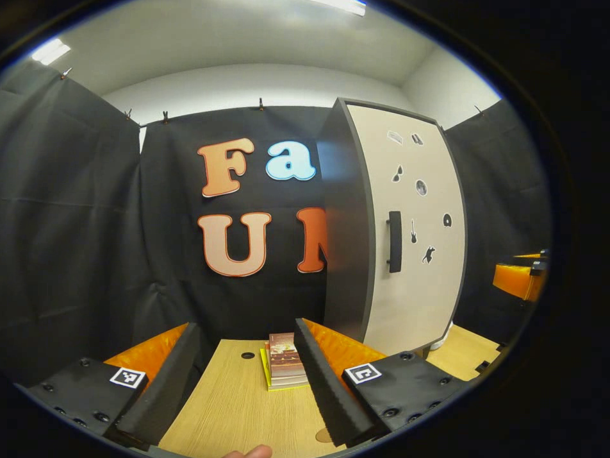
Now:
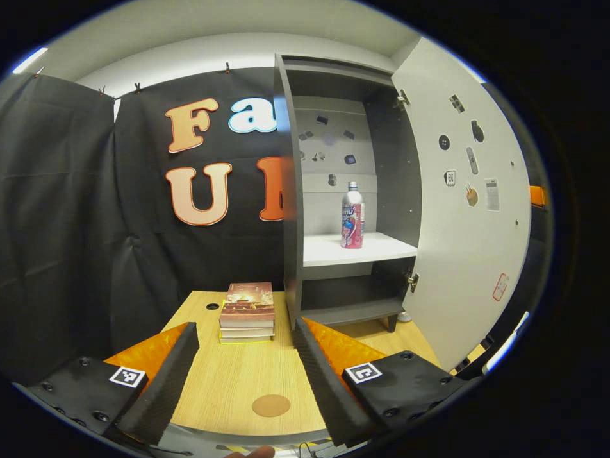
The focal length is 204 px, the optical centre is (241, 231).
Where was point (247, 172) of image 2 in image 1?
[286, 222]
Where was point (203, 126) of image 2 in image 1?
[239, 170]
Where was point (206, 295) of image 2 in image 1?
[238, 344]
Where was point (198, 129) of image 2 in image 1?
[234, 173]
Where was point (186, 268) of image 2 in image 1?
[216, 319]
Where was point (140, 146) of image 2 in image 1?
[169, 185]
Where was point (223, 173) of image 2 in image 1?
[262, 223]
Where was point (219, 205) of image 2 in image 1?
[256, 256]
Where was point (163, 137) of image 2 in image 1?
[195, 178]
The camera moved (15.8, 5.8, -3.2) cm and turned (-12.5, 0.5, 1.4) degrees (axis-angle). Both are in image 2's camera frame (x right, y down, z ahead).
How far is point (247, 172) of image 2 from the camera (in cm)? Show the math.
Match in image 1: (286, 222)
Lens distortion: too large to triangulate
Estimated depth ~ 88.1 cm
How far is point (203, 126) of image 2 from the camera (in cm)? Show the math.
Match in image 1: (239, 170)
Lens distortion: too large to triangulate
Estimated depth ~ 86.5 cm
